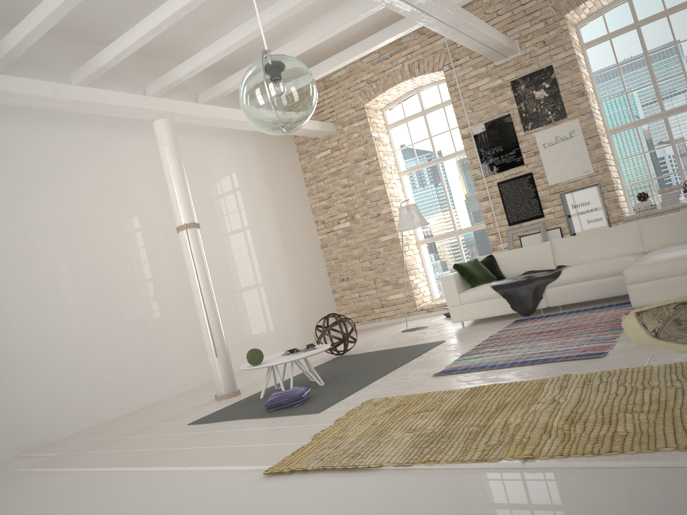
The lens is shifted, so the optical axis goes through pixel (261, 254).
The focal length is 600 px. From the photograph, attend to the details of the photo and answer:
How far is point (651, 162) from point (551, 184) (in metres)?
1.36

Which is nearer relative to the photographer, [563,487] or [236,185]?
[563,487]

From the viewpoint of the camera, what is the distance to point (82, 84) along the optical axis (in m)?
7.54

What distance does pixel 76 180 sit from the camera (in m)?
7.30

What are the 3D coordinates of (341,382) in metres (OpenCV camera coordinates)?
(0.75, 1.19, 5.54)

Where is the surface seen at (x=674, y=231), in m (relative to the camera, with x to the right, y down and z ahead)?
(4.53, -0.25, 6.55)

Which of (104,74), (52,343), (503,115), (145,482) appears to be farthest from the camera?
(503,115)

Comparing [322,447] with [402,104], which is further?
[402,104]

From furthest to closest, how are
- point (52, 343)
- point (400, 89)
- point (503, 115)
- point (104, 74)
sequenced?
1. point (400, 89)
2. point (503, 115)
3. point (104, 74)
4. point (52, 343)

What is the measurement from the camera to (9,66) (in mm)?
6967

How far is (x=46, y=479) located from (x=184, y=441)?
42.9 inches

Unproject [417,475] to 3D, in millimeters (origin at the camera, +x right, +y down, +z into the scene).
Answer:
(720, 1018, 2749)

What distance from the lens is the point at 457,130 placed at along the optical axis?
9978 millimetres

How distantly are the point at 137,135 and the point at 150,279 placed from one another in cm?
204

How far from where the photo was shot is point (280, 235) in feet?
33.5

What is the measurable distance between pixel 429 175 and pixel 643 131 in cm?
316

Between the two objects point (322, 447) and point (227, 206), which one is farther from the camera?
point (227, 206)

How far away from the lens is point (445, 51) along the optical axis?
9.28 m

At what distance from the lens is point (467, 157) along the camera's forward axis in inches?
363

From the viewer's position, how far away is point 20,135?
6861mm

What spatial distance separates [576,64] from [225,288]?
5792 mm

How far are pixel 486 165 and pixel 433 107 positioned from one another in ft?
5.50

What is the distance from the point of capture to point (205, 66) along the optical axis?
790 centimetres
